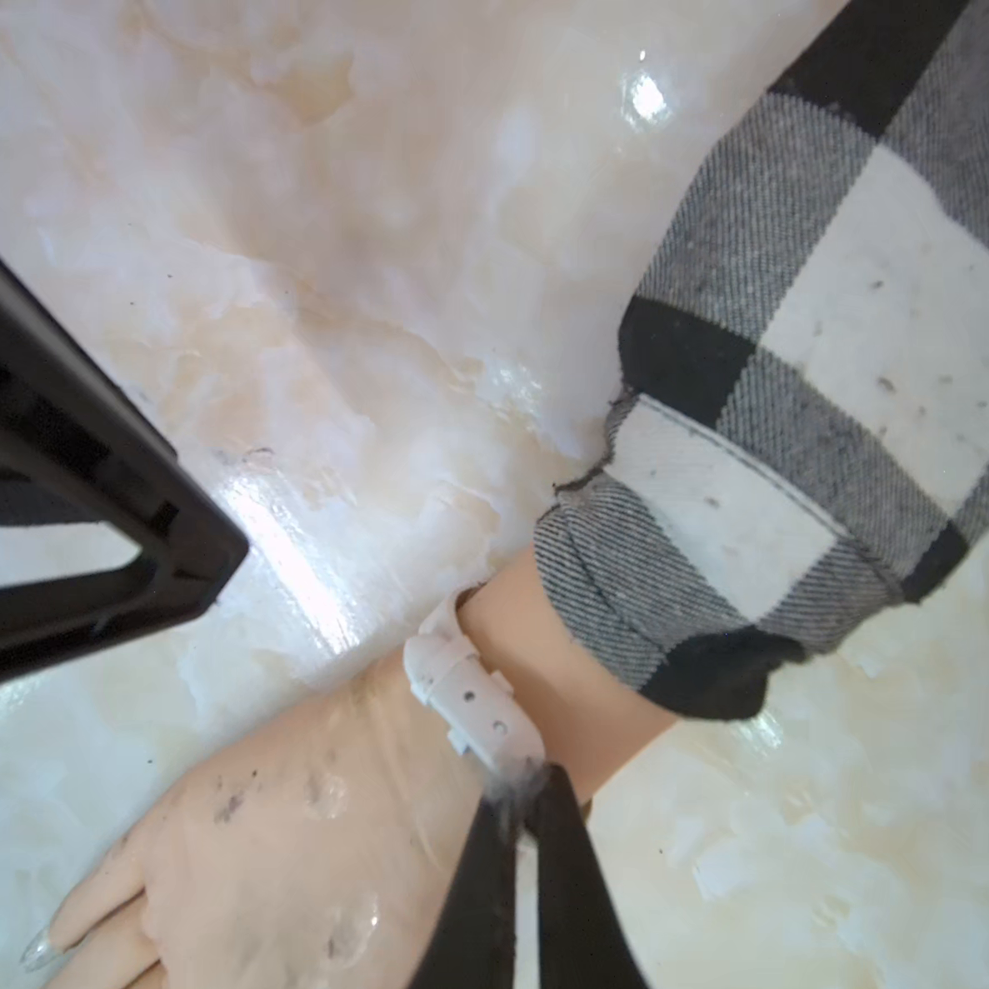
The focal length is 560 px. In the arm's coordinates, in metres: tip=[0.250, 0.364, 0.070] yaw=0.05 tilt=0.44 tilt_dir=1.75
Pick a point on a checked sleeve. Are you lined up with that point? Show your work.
Checked sleeve: pixel (842, 389)
Going straight down, the gripper lands at: (528, 687)
Offset right in the picture ≈ 0.051 m
Offset up in the picture ≈ 0.067 m
Picture right, in the arm's axes = (cos(yaw), sin(yaw)) = (cos(0.05), sin(0.05)) = (0.999, 0.050)
Picture up, in the arm's axes = (-sin(yaw), cos(yaw)) = (-0.050, 0.999)
Move = offset right * picture right + offset up * picture up = 0.051 * (0.999, 0.050) + 0.067 * (-0.050, 0.999) = (0.048, 0.069) m
New position = tip + move = (0.250, 0.364) + (0.048, 0.069) = (0.298, 0.433) m
Distance to move = sqrt(0.048^2 + 0.069^2) = 0.084 m
Lined up (within 0.02 m)? 0.084 >= 0.02, so no
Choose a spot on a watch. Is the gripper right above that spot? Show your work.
Watch: pixel (468, 694)
Going straight down, the gripper lands at: (528, 687)
Offset right in the picture ≈ -0.008 m
Offset up in the picture ≈ 0.017 m
Picture right, in the arm's axes = (cos(yaw), sin(yaw)) = (cos(0.05), sin(0.05)) = (0.999, 0.050)
Picture up, in the arm's axes = (-sin(yaw), cos(yaw)) = (-0.050, 0.999)
Move = offset right * picture right + offset up * picture up = -0.008 * (0.999, 0.050) + 0.017 * (-0.050, 0.999) = (-0.009, 0.017) m
New position = tip + move = (0.250, 0.364) + (-0.009, 0.017) = (0.241, 0.381) m
Distance to move = sqrt((-0.009)^2 + 0.017^2) = 0.019 m
Lined up (within 0.02 m)? 0.019 < 0.02, so yes
